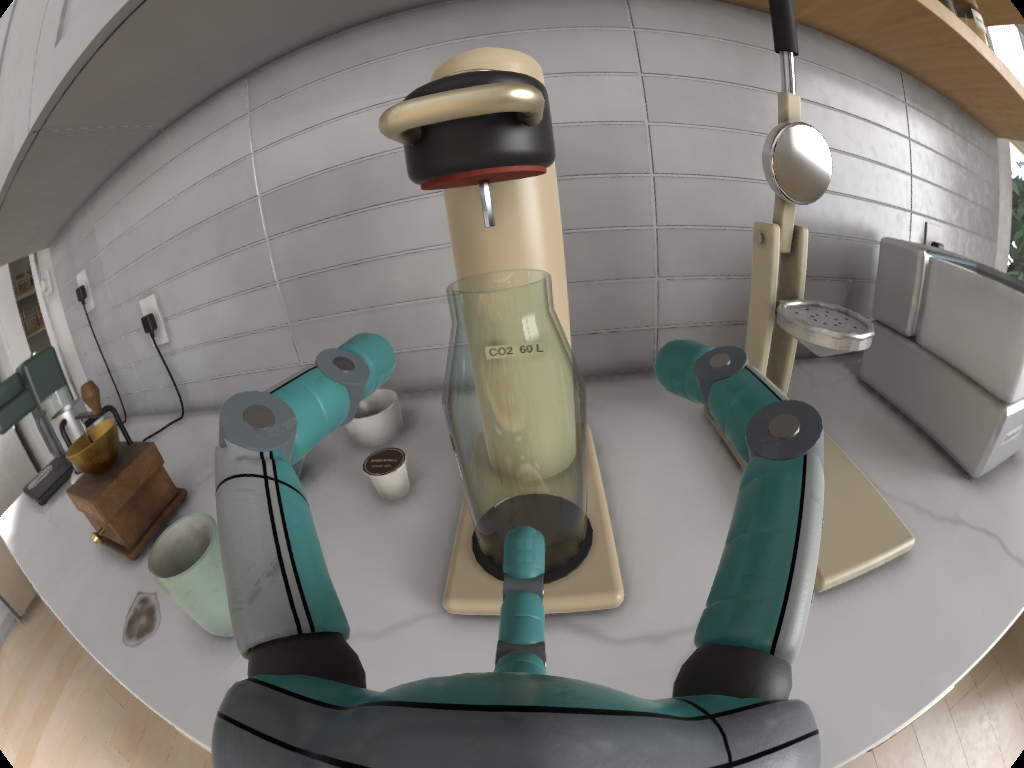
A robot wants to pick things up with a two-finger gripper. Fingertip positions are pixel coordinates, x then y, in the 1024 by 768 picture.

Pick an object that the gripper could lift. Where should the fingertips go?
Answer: [[363, 493], [421, 471]]

